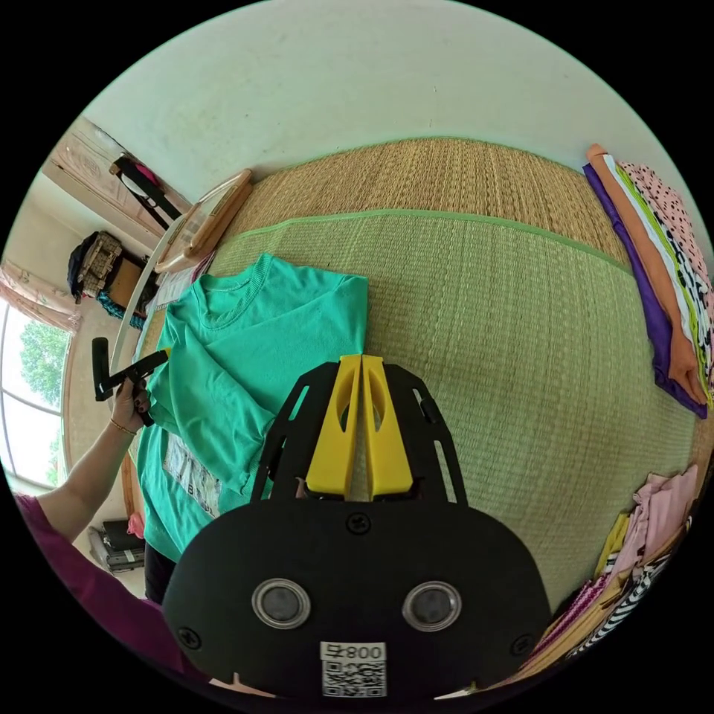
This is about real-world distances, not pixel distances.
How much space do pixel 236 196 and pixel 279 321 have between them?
0.443 meters

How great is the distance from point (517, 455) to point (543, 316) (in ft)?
0.442

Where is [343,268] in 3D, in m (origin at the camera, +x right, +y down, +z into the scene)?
(-0.021, -0.115, 0.240)

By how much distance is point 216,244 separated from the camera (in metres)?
0.393

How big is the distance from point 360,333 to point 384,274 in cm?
7.9

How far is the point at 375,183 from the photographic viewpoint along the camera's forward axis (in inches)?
10.28

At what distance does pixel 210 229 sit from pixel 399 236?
436 mm

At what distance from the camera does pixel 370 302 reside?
8.55 inches

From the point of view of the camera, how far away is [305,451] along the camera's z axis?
6.8cm

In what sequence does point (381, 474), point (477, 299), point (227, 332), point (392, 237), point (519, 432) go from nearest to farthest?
point (381, 474)
point (519, 432)
point (477, 299)
point (392, 237)
point (227, 332)

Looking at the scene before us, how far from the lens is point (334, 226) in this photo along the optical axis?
0.865 ft

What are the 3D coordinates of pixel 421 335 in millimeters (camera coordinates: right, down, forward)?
(59, -25, 193)

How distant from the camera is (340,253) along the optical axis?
0.812ft

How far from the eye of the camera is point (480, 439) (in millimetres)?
156

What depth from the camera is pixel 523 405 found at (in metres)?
0.149

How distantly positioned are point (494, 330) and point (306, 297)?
21.2cm

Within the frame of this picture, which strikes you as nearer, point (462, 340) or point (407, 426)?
point (407, 426)

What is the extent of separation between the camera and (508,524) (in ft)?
0.408

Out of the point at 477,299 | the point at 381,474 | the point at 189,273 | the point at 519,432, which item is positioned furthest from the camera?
the point at 189,273

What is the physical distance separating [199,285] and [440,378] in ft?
1.462

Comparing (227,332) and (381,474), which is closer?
(381,474)

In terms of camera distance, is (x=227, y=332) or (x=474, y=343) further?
(x=227, y=332)

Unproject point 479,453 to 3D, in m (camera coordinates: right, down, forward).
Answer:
(0.103, 0.079, 0.153)
